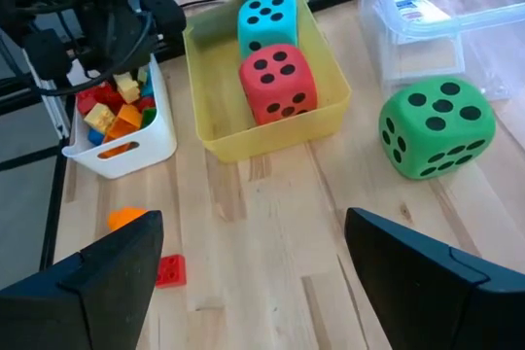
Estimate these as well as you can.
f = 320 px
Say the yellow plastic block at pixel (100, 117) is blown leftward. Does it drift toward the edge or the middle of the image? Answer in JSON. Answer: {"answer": "the edge"}
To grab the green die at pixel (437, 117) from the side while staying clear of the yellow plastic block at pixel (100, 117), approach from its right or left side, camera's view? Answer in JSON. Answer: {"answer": "right"}
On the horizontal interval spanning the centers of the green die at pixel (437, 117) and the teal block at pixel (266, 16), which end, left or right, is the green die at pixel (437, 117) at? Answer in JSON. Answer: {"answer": "right"}
